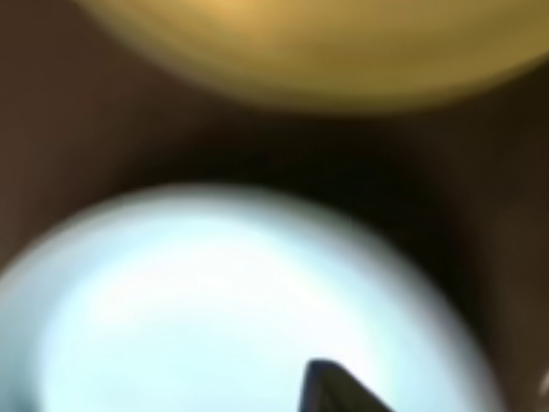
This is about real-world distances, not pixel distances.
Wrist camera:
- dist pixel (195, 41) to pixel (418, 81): 5.7 cm
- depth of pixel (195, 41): 24.3 cm
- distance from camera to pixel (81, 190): 24.5 cm
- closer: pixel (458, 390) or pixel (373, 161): pixel (458, 390)
